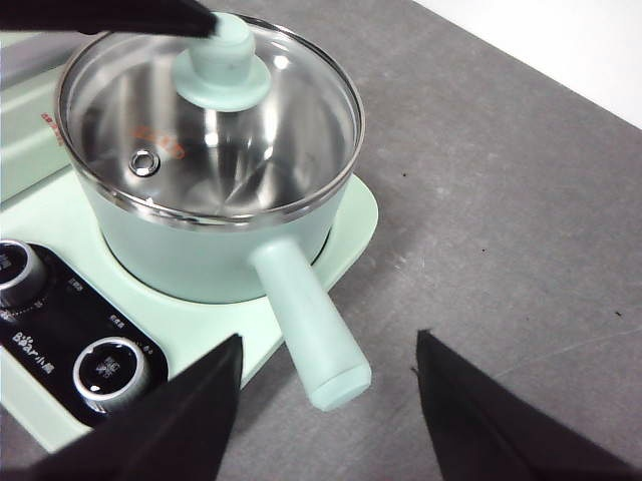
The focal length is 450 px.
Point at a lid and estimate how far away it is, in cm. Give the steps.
Position in the image: (248, 165)
Endpoints: (67, 144), (361, 107)
Size in the image = √((361 - 67)² + (144 - 107)²) = 296 px
Real size ≈ 15.1 cm
Distance = focal length × real size / size in the image = 450 × 15.1 / 296 = 23.0 cm
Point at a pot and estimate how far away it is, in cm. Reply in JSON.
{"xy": [208, 220], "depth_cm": 20.2}
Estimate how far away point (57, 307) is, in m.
0.25
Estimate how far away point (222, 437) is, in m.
0.10
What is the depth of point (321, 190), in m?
0.22
